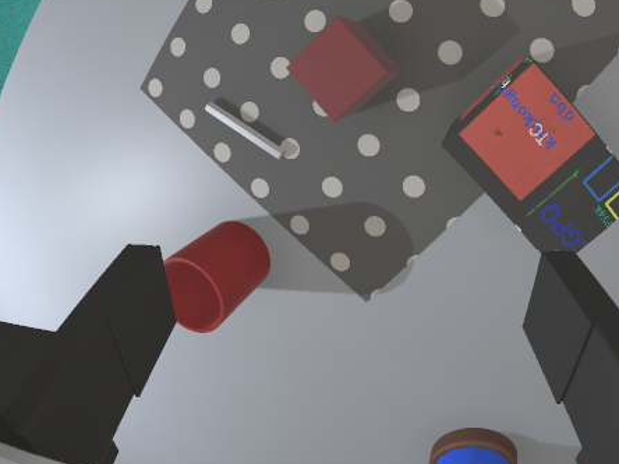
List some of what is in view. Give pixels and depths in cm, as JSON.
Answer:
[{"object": "box", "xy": [541, 160], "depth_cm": 20.5}, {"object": "mug", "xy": [227, 269], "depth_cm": 33.7}, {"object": "cube", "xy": [343, 68], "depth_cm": 26.0}]

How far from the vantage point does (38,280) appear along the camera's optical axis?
22.47 inches

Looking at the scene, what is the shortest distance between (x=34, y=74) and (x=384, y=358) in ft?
1.613

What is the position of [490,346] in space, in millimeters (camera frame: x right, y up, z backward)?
(150, -98, -346)

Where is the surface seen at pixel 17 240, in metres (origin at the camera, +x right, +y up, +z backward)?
(-0.429, -0.018, -0.559)

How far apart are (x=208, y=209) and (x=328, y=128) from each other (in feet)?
0.458

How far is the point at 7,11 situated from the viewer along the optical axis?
1.279 meters

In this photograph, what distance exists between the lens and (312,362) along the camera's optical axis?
1.382 ft

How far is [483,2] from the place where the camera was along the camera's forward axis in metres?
0.253

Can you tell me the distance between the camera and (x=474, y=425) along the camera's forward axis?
0.382 meters

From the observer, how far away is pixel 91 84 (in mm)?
402

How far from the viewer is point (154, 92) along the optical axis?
0.376 metres

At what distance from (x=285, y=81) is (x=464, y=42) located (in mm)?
137

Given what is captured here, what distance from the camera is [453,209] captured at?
12.41 inches

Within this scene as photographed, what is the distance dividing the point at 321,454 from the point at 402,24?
44.9 centimetres
